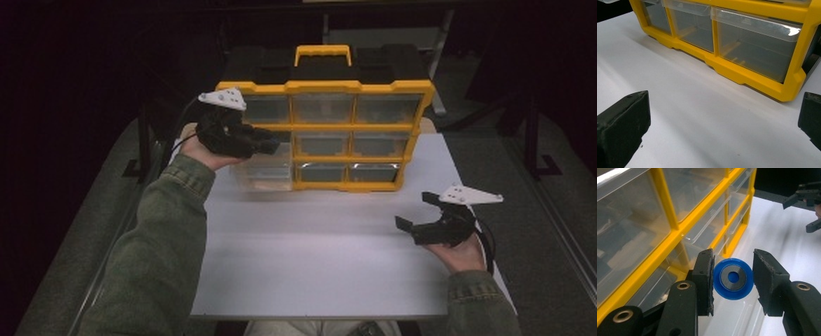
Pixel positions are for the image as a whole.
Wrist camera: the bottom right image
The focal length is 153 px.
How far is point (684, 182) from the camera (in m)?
0.149
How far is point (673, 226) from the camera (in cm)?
15.8
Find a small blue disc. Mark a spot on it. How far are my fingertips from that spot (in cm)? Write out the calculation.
Where the fingertips would meet: at (733, 262), depth ≈ 11.4 cm
Small blue disc: at (738, 290), depth ≈ 8.5 cm
Forward = object depth - fingertip depth = 8.5 - 11.4 = -2.9 cm
Right of the fingertips ≈ 0.1 cm
Down from the fingertips ≈ 1.4 cm
Total distance = sqrt(forward^2 + right^2 + down^2) = sqrt((-2.9)^2 + 0.1^2 + 1.4^2) = 3.2 cm
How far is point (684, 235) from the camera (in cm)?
17.2
